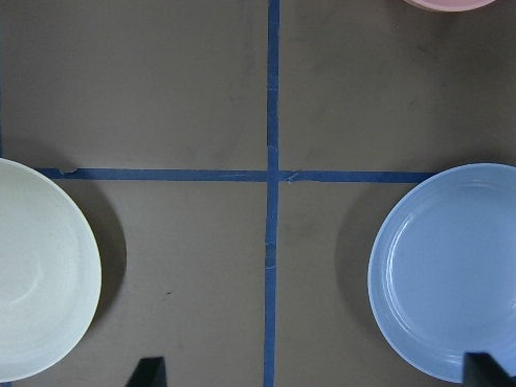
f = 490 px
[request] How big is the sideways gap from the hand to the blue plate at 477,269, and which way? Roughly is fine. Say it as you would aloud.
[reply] right: eighteen centimetres
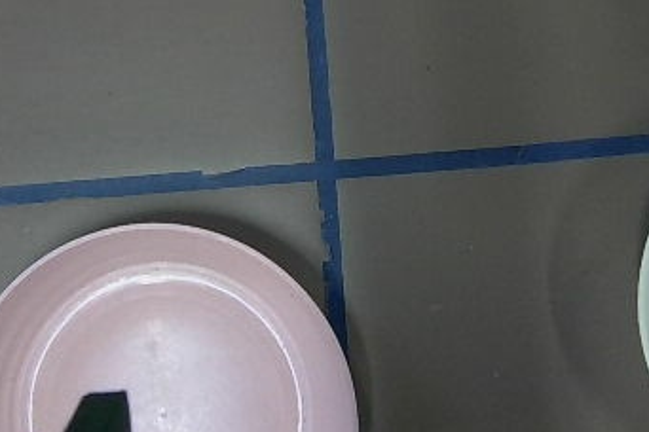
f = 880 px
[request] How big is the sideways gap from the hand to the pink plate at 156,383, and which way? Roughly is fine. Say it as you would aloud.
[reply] left: ten centimetres
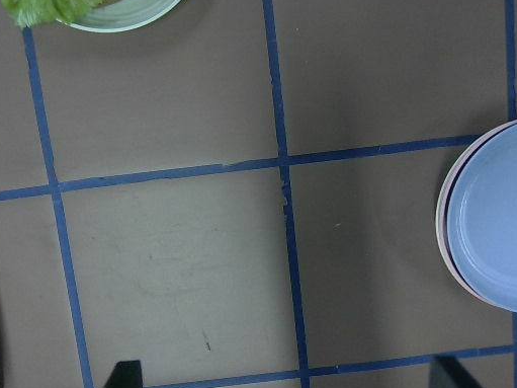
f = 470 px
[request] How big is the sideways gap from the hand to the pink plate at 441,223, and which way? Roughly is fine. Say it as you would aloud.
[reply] right: eighteen centimetres
